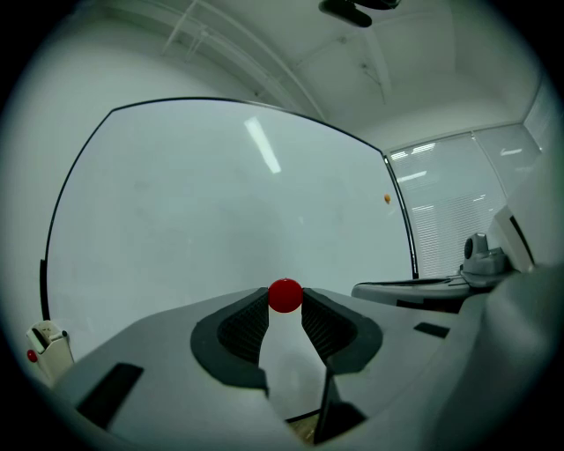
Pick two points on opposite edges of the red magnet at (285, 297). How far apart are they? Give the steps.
True span ≈ 2.6 cm
Edge pixels: (285, 278), (285, 313)
Span in the image = 313 - 278 = 35 px
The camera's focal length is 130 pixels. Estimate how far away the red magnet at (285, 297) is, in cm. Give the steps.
Depth = focal length × true span / span in the image = 130 × 2.6 / 35 = 9.7 cm
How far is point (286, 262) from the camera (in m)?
0.23
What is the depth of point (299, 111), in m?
1.74
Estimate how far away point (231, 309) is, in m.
0.05
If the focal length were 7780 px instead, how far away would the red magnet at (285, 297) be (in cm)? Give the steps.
Depth = focal length × true span / span in the image = 7780 × 2.6 / 35 = 577.9 cm
